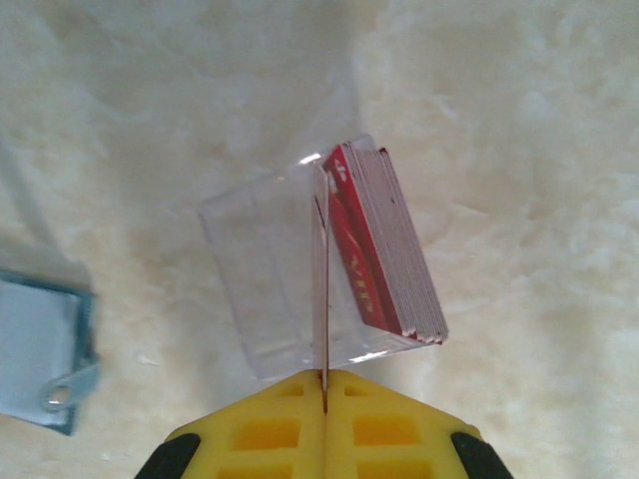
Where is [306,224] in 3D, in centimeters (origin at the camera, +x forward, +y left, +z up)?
(25.1, 0.9, 1.3)

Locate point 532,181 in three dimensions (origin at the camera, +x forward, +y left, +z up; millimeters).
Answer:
(230, -126, 37)

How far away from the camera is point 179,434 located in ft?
0.21

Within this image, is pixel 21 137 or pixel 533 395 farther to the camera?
pixel 21 137

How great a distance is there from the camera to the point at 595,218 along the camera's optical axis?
226 millimetres

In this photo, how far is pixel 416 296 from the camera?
6.51 inches

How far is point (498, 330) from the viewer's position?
23.6 cm

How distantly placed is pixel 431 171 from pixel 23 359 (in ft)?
1.02

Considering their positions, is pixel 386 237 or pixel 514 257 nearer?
pixel 386 237

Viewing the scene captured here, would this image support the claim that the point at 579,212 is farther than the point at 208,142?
No

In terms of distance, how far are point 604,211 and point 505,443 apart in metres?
0.15

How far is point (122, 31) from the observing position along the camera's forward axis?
10.49 inches

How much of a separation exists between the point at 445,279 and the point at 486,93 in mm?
114

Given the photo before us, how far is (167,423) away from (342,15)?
0.968 ft

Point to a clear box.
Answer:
(265, 259)

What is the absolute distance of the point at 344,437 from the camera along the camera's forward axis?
63 mm

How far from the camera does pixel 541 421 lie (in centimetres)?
23.4

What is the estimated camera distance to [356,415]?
71mm
